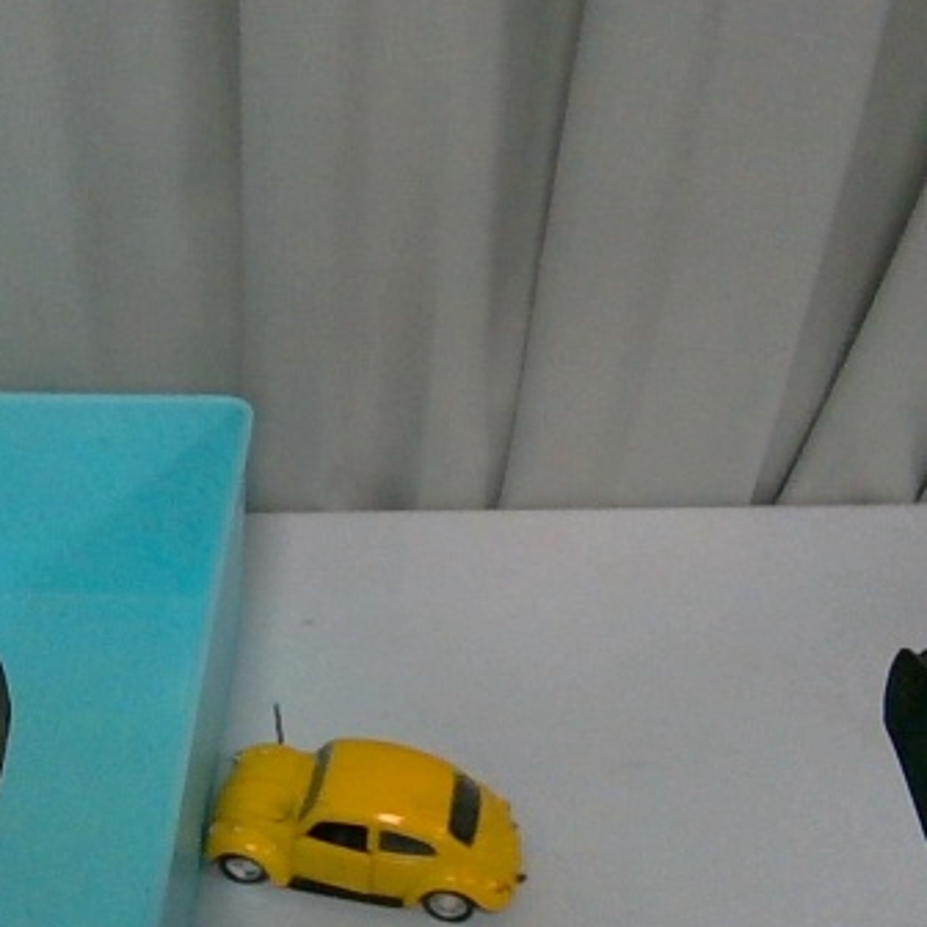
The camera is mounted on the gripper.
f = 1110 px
finger-to-yellow beetle toy at (368, 829) gap (millimetres) ... 272
